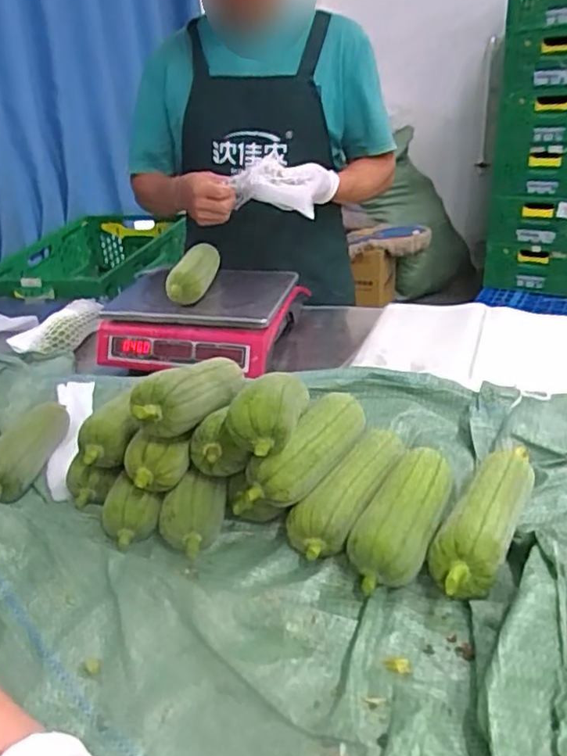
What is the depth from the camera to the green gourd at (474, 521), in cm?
60.9
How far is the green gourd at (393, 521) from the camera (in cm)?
62.2
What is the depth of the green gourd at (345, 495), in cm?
66.9
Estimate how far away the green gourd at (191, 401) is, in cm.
67.0
